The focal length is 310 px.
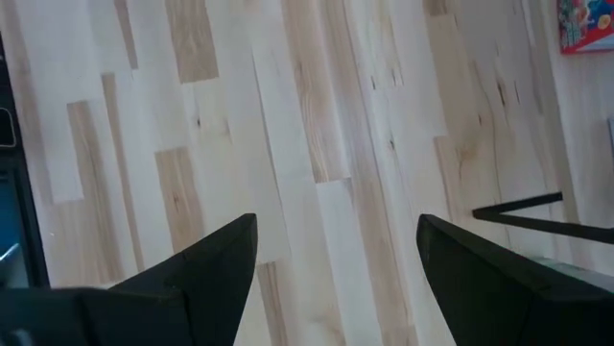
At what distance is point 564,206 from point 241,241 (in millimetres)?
282

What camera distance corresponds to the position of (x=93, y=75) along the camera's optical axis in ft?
1.169

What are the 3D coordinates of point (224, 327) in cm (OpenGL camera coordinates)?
(-2.1, -3.8, -7.7)

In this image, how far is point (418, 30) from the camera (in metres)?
0.387

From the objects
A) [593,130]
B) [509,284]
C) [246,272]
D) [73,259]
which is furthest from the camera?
[73,259]

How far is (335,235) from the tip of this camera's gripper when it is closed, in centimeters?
27.0

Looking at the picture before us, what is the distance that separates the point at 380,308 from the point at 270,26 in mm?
367

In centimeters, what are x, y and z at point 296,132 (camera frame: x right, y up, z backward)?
(-1.4, 5.3, -37.3)

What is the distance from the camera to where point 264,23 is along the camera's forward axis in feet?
1.224

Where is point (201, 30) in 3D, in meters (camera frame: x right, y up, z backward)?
(-0.128, 0.174, -0.367)

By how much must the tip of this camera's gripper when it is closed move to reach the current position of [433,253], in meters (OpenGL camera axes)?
(0.027, -0.005, 0.016)

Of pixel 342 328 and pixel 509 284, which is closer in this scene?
pixel 509 284

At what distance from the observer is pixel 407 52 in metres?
0.385

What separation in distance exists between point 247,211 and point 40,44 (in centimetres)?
30.6

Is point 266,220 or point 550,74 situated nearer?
point 550,74

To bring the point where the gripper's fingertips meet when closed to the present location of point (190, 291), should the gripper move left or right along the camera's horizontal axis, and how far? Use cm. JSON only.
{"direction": "left", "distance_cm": 3.3}

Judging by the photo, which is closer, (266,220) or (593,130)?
(593,130)

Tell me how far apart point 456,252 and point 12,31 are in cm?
49.9

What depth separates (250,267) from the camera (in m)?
0.096

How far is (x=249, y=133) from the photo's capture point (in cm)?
36.9

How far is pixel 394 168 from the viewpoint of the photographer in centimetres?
38.0

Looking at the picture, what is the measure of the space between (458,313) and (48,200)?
0.431 m

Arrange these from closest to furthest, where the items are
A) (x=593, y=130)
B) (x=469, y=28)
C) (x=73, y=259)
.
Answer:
1. (x=593, y=130)
2. (x=73, y=259)
3. (x=469, y=28)

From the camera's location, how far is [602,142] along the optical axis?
24.1 centimetres

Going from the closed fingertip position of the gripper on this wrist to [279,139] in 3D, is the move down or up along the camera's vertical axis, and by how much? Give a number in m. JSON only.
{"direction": "up", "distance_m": 0.062}

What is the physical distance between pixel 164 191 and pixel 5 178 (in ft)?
0.567

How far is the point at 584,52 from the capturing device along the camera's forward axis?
239 millimetres
